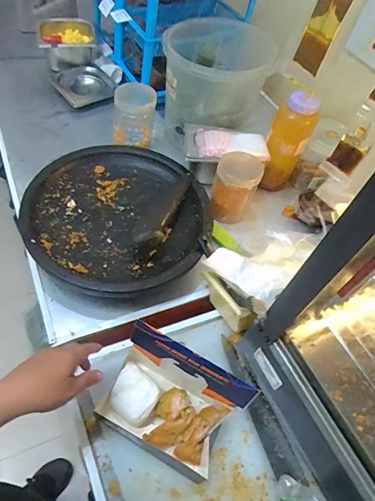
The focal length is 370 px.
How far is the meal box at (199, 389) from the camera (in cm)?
52.3
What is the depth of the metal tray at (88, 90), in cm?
108.5
